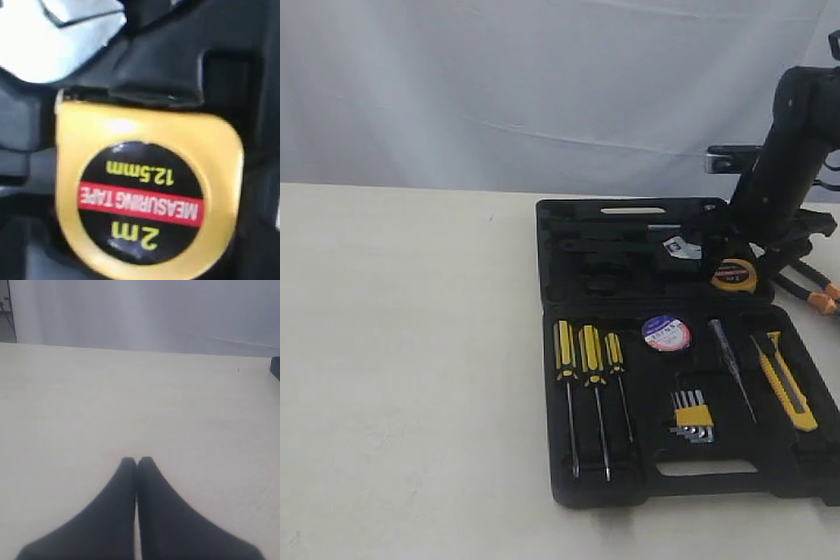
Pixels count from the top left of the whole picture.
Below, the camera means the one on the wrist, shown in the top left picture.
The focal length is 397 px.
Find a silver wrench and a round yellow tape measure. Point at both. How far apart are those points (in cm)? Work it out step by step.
Silver wrench: at (42, 14), depth ~ 12.3 cm
Round yellow tape measure: at (148, 196), depth ~ 12.7 cm
Difference across the image ~ 6.5 cm
Depth difference = 12.7 - 12.3 = 0.4 cm
Total distance = sqrt(difference across the image**2 + depth difference**2) = sqrt(6.5**2 + 0.4**2) = 6.5 cm
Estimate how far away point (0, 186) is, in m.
0.146
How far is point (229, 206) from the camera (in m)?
0.124
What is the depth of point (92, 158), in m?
0.128
